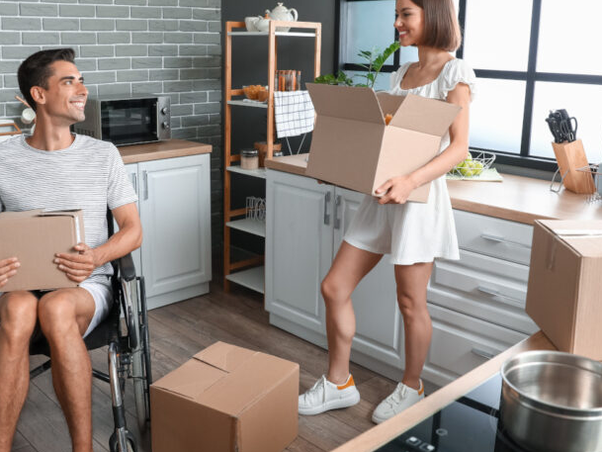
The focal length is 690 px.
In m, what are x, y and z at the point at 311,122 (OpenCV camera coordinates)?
(0.06, -0.56, 3.71)

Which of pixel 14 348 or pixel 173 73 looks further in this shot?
pixel 173 73

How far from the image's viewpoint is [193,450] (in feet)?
7.41

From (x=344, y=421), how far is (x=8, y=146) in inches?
61.5

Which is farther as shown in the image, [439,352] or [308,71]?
[308,71]

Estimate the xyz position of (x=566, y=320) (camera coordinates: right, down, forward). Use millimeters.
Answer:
(425, 151, 1131)

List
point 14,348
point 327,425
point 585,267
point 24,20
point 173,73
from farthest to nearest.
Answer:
1. point 173,73
2. point 24,20
3. point 327,425
4. point 14,348
5. point 585,267

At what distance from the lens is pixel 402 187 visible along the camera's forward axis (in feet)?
6.87

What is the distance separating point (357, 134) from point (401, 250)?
1.53 ft

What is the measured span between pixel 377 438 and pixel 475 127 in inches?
108

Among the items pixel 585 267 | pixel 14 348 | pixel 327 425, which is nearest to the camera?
pixel 585 267

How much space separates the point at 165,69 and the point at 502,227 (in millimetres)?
2412

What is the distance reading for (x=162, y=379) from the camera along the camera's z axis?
2.31 m

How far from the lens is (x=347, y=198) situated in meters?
2.98

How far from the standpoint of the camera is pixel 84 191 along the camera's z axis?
2.28 m

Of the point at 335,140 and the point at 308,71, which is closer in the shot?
the point at 335,140

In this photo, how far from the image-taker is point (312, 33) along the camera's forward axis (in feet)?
12.4

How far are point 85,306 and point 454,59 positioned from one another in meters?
1.41

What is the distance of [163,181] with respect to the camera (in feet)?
11.7

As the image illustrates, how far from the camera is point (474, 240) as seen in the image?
8.56ft

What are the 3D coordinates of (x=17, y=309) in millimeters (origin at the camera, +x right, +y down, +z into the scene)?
(-833, 243, 2009)

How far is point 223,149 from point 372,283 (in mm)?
1564

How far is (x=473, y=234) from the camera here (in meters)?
2.61
